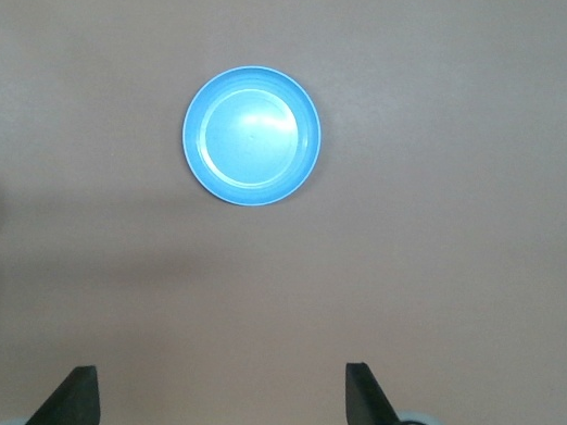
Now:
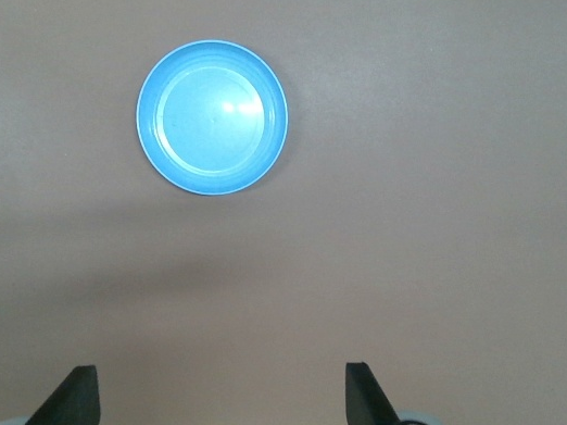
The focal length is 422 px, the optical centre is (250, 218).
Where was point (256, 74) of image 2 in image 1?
[296, 101]
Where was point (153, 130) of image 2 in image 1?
[196, 142]
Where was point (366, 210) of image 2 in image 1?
[380, 232]
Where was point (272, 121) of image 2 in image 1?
[304, 143]
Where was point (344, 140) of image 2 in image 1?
[367, 168]
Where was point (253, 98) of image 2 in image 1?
[290, 121]
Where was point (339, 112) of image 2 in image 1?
[365, 142]
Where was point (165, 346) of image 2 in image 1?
[183, 340]
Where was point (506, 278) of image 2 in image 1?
[499, 306]
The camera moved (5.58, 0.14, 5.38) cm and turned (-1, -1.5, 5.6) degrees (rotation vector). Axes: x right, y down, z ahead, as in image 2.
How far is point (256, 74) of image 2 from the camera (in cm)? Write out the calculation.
Same point in image 1: (296, 101)
Lens distortion: small
Corrected for the turn = (296, 101) rotated by (1, 1.5, -5.6) degrees = (295, 88)
Parallax in x = 295 - 256 = 39 px
Pixels from centre = 295 - 250 = 45 px
Depth = (focal length * move right - pixels from centre * move ahead) / parallax = (422 * 5.58 - 45 * 5.38) / 39 = (2354.76 - 242.1) / 39 = 2112.66 / 39 = 54.2 cm
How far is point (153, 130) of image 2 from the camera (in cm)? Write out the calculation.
Same point in image 1: (196, 142)
Lens distortion: small
Corrected for the turn = (196, 142) rotated by (1, 1.5, -5.6) degrees = (200, 140)
Parallax in x = 200 - 153 = 47 px
Pixels from centre = 200 - 250 = -50 px
Depth = (focal length * move right - pixels from centre * move ahead) / parallax = (422 * 5.58 - (-50) * 5.38) / 47 = (2354.76 - (-269)) / 47 = 2623.76 / 47 = 55.8 cm
